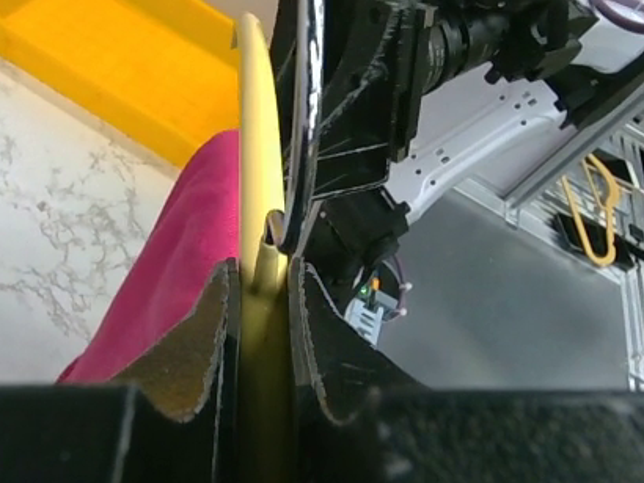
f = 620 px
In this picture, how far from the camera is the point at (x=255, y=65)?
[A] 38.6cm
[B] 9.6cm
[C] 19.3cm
C
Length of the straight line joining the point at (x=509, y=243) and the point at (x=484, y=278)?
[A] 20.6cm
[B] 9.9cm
B
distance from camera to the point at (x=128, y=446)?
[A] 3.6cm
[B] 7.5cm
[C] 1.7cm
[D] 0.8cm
A
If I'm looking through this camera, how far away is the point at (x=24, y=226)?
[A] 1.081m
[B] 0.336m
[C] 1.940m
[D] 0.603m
D
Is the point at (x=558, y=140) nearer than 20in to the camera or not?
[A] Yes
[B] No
B
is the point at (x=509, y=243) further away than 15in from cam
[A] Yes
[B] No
A
